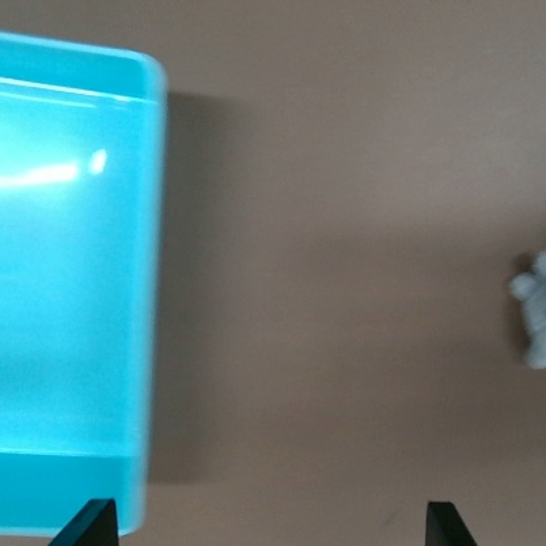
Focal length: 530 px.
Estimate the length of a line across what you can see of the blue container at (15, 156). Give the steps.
Physical span ≈ 32.3 cm
Edge pixels: (15, 35), (15, 533)
Span in pixels = 533 - 35 = 498 px
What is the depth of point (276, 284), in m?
0.450
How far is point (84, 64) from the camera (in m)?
0.329
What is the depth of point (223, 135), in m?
0.413
